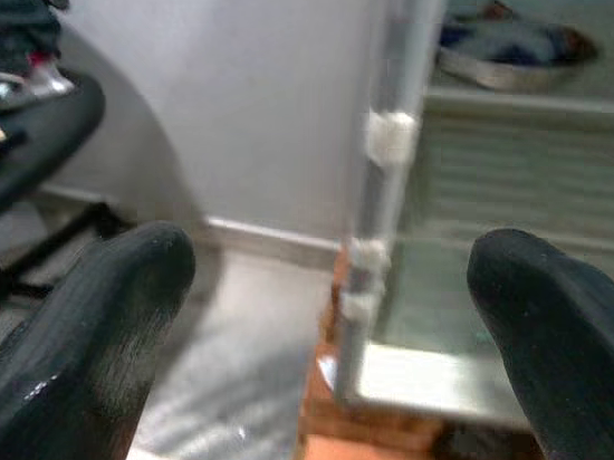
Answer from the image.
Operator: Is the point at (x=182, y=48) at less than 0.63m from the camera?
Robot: No
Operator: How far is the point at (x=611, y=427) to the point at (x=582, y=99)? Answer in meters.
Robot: Around 0.437m
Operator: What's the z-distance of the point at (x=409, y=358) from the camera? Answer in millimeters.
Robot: Around 672mm
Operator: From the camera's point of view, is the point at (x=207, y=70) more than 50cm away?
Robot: Yes
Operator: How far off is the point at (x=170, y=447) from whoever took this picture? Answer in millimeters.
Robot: Around 807mm
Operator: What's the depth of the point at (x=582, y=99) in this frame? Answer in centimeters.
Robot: Around 41.6cm
